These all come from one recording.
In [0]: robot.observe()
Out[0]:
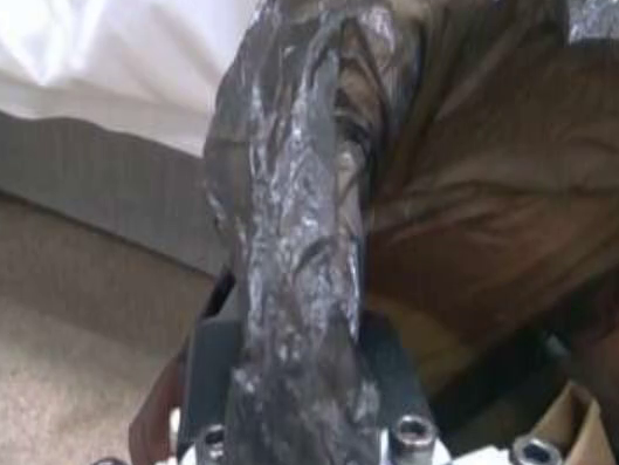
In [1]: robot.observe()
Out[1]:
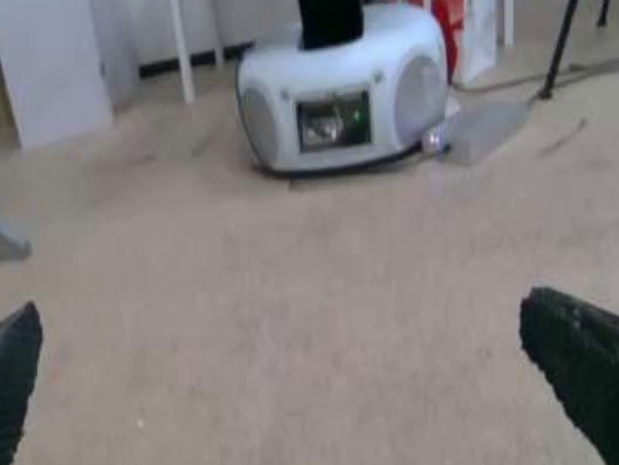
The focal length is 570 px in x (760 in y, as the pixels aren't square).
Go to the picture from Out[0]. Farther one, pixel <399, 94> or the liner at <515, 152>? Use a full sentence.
From the camera's viewpoint, the farther of pixel <399, 94> and the liner at <515, 152> is the liner at <515, 152>.
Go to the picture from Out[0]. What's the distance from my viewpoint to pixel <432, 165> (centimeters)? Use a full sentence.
The camera sees pixel <432, 165> at a depth of 17.2 cm.
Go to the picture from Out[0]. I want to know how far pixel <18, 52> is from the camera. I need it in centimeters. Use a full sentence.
Pixel <18, 52> has a depth from the camera of 40.8 cm.
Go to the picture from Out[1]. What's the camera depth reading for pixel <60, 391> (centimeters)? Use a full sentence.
Pixel <60, 391> appears at a camera distance of 84.8 cm.
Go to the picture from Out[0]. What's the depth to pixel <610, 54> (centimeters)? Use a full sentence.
The range from the camera to pixel <610, 54> is 15.5 cm.
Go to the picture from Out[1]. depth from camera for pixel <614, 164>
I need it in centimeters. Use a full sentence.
The z-distance from the camera to pixel <614, 164> is 122.9 cm.
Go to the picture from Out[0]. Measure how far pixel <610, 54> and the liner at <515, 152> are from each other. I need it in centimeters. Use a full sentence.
The real-world distance between pixel <610, 54> and the liner at <515, 152> is approximately 3.1 cm.
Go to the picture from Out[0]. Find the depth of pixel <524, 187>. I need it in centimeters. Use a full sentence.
Seen from the camera, pixel <524, 187> lies at a depth of 18.4 cm.
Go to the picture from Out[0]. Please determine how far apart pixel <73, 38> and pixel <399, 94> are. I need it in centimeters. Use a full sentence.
Pixel <73, 38> and pixel <399, 94> are 33.2 cm apart.
